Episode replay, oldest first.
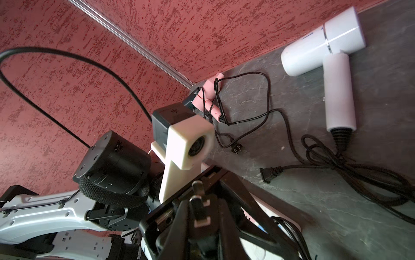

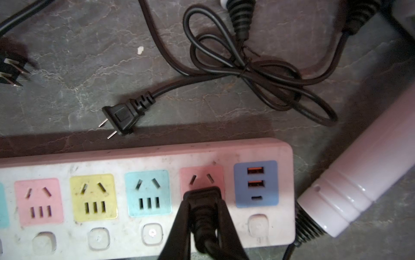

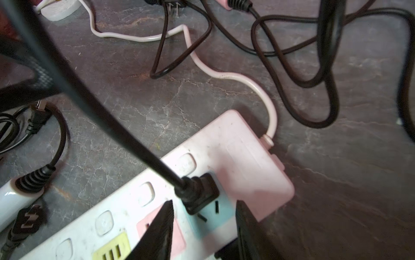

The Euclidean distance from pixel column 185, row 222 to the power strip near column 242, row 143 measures 70 millimeters.
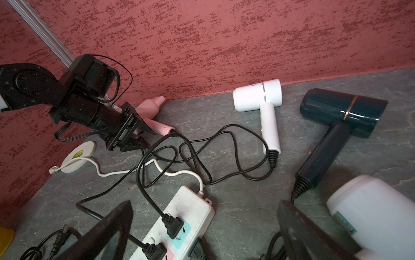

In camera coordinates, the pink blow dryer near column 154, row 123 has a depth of 470 millimeters.
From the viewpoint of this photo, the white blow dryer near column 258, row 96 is 373 millimeters away.
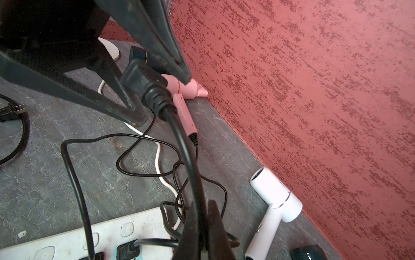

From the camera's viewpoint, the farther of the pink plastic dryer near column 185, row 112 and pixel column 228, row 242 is the pink plastic dryer near column 185, row 112.
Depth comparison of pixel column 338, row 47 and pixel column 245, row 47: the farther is pixel column 245, row 47.
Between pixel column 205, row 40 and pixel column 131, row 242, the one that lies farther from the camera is pixel column 205, row 40.
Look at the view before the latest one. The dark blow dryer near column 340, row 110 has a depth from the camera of 269 millimeters.
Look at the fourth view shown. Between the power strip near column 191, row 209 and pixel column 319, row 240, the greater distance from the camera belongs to the power strip near column 191, row 209.
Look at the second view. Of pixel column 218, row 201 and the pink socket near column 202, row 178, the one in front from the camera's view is pixel column 218, row 201.
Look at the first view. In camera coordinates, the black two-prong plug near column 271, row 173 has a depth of 273 millimeters.
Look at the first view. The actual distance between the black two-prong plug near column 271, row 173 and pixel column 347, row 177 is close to 106 millimeters.
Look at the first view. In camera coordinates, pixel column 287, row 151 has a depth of 284 millimeters.
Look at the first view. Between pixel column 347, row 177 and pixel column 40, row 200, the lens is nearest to pixel column 347, row 177.
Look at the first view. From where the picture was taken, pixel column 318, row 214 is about 211 millimeters away.
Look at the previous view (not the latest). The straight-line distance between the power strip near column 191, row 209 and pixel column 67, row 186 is 454 millimeters.
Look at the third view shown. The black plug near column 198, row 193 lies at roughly 87 millimeters from the camera.
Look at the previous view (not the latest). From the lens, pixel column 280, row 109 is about 393 millimeters away.
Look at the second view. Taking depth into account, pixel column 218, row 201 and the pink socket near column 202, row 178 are 26 millimeters apart.
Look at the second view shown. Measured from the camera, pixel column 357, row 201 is 115 millimeters away.
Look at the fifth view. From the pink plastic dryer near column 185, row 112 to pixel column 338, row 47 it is 380 millimeters.
